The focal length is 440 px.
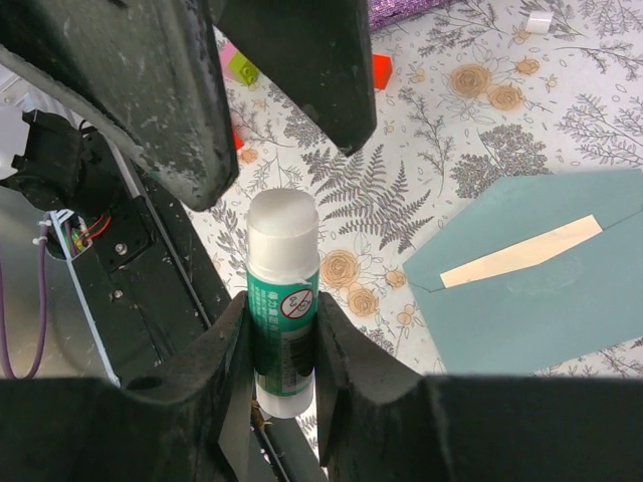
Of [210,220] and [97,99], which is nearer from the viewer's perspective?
[97,99]

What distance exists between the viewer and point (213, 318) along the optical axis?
0.463 meters

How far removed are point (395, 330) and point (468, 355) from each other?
67 mm

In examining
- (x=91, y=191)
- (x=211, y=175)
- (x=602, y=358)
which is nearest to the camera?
(x=211, y=175)

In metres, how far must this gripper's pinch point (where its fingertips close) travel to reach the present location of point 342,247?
0.303

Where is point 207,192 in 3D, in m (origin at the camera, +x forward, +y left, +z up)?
(0.077, 0.021, 0.009)

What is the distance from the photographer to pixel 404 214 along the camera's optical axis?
442 mm

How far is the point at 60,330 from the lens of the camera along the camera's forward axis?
1.655ft

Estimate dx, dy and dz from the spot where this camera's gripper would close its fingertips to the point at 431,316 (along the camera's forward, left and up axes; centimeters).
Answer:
(26.1, -11.4, -5.0)

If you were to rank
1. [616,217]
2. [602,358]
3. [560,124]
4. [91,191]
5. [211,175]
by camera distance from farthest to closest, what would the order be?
[91,191]
[560,124]
[616,217]
[602,358]
[211,175]

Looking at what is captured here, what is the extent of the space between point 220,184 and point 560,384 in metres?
0.059

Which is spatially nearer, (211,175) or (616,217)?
(211,175)

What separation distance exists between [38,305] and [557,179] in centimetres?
60.2

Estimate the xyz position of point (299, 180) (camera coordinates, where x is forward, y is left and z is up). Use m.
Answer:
(0.481, 0.025, 0.067)

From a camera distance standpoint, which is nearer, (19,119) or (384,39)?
(19,119)

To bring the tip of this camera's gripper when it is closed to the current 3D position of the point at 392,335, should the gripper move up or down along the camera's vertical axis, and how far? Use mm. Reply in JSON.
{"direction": "down", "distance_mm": 69}

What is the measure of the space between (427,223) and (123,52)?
1.275 feet

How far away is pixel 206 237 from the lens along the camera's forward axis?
0.491 m

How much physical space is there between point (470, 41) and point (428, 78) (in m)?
0.059

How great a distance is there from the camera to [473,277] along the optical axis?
0.409 meters

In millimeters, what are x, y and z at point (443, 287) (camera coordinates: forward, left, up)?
(413, -112, -44)

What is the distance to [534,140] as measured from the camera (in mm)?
431

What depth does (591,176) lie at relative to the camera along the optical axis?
40.9cm

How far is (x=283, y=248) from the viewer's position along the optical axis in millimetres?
103

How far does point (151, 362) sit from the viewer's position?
46.1cm

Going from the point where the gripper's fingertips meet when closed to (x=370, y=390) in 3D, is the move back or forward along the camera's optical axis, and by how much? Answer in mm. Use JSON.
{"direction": "back", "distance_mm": 82}

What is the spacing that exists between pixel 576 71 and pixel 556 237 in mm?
169
